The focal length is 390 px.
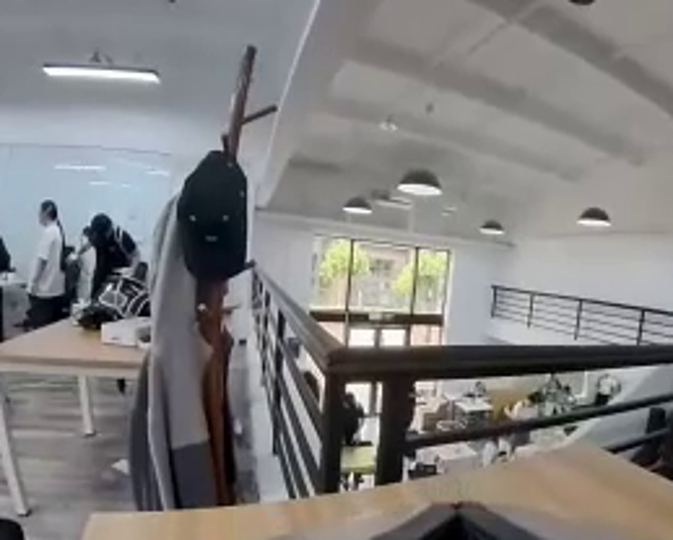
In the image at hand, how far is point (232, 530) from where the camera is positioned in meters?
0.58

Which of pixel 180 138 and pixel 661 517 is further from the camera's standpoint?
pixel 180 138

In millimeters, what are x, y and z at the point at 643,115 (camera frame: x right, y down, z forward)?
(3778, -2166, 3909)

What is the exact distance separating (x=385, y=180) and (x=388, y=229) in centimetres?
89.8

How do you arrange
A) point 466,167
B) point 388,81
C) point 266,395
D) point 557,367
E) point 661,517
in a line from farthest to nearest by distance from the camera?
point 466,167 → point 388,81 → point 266,395 → point 557,367 → point 661,517

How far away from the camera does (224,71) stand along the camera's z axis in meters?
4.61

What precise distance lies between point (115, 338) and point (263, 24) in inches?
138.97

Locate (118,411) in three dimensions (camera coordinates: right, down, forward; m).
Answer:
(-1.652, 0.984, 2.760)

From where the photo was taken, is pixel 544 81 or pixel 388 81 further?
pixel 388 81

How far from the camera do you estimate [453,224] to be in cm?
684.4

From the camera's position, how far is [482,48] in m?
3.67

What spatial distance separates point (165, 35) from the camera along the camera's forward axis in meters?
4.08

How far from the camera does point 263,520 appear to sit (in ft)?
2.00

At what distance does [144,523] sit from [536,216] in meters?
7.25

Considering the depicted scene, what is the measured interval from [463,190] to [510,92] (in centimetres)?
267.6

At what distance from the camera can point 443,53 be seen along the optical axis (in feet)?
12.97

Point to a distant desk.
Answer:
(53, 349)

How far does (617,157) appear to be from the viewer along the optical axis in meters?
4.85
